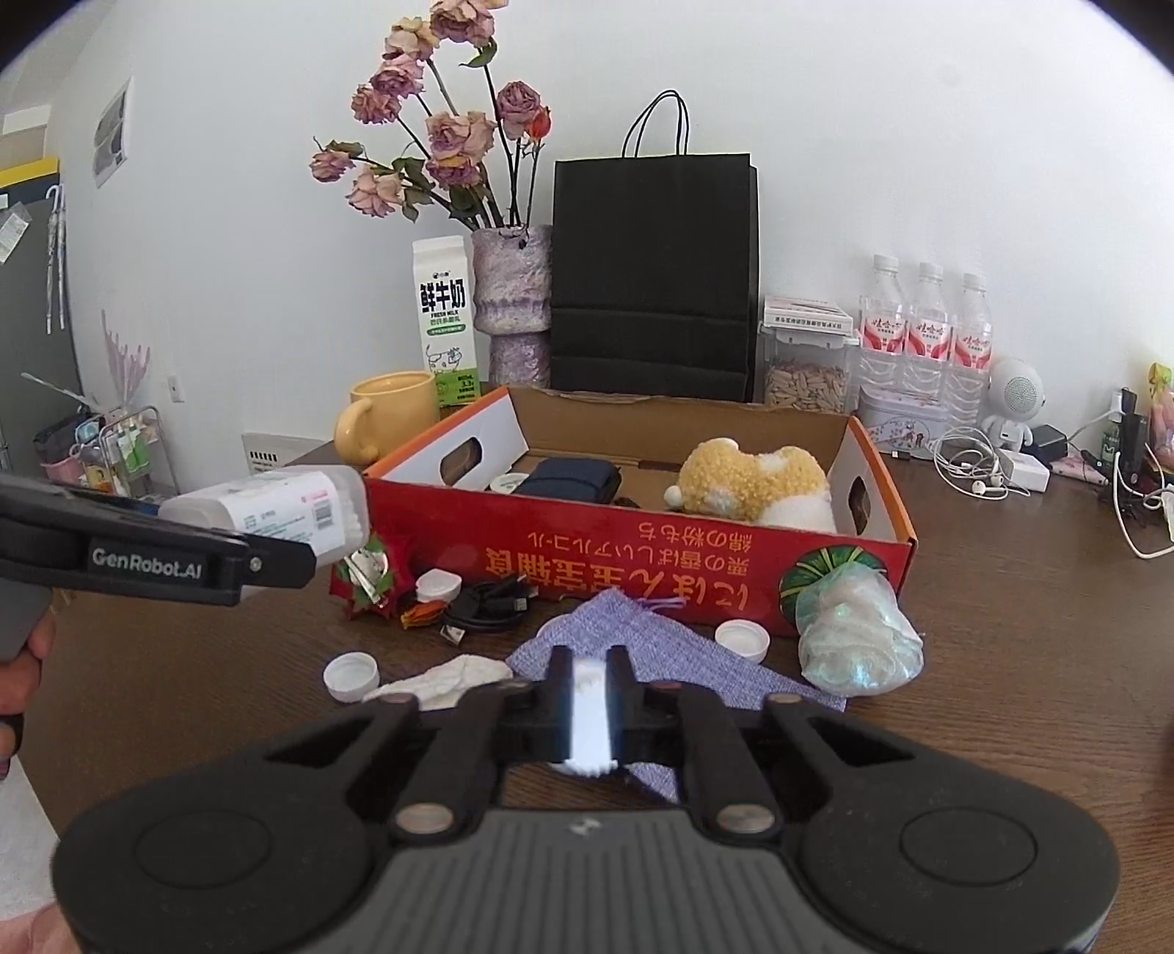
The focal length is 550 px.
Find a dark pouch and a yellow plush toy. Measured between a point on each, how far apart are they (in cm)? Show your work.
Dark pouch: pixel (573, 478), depth: about 39.4 cm
Yellow plush toy: pixel (748, 478), depth: about 33.5 cm
Offset across the image: about 11.2 cm
Depth offset = 39.4 - 33.5 = 5.9 cm
Distance = sqrt(offset across the image^2 + depth offset^2) = sqrt(11.2^2 + 5.9^2) = 12.7 cm
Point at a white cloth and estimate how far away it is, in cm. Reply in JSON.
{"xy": [447, 674], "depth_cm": 25.5}
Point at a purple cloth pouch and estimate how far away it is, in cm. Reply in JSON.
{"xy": [660, 652], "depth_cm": 26.1}
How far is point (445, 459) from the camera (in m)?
0.418
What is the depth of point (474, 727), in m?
0.081
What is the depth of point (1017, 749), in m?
0.197
